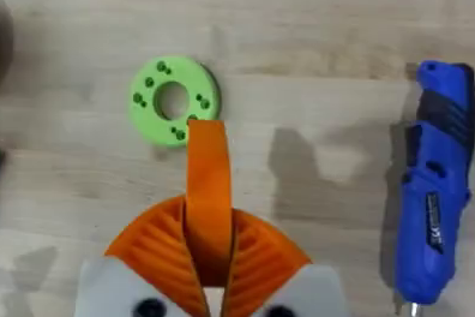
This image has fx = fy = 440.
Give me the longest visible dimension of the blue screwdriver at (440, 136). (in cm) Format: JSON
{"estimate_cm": 19.8}
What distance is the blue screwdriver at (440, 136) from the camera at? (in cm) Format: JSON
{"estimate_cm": 35.8}
